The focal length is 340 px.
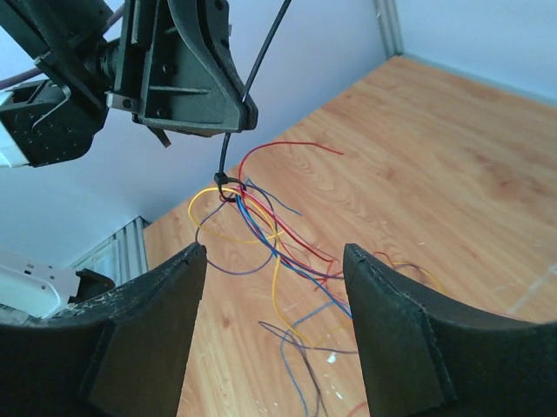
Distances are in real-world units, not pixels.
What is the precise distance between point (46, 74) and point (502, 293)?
49.6 cm

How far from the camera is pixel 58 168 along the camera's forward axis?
679mm

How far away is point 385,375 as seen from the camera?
9.8 cm

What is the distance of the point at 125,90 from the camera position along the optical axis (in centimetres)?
22.9

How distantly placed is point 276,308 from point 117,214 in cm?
49.6

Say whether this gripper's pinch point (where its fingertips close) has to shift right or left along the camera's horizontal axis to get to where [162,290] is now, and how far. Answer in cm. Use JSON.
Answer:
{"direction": "left", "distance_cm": 2.4}

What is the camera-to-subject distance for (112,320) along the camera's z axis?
0.217ft

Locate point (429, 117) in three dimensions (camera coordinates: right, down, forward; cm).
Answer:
(27.4, -15.9, 60.1)

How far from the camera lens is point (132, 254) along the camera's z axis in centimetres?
73.1

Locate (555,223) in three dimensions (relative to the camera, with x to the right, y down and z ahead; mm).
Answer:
(333, 21, 398)

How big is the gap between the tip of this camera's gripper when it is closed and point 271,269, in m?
0.397

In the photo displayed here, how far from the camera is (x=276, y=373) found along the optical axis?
42.9 centimetres

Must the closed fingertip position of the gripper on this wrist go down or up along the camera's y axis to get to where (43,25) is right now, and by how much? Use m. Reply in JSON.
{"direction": "up", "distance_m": 0.151}

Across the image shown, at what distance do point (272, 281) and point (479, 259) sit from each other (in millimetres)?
283

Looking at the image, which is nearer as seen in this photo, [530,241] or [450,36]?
[530,241]

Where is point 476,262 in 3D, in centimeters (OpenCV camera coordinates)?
(24.4, 6.9, 40.9)

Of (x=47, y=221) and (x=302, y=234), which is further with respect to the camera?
(x=47, y=221)

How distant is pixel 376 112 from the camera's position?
0.675m

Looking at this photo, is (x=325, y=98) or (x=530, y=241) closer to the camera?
(x=530, y=241)

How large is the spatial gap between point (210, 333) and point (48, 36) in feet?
1.376

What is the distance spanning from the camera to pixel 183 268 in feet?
0.370

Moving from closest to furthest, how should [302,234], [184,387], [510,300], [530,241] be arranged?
[510,300] → [530,241] → [184,387] → [302,234]

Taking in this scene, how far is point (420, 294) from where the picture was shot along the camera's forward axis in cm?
9.0

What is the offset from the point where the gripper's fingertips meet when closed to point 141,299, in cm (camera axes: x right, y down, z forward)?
(-2.7, 0.4, -6.5)

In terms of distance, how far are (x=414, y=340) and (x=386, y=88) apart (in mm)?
720

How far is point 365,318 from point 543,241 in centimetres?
39.4

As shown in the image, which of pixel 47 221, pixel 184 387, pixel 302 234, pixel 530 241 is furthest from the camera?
pixel 47 221
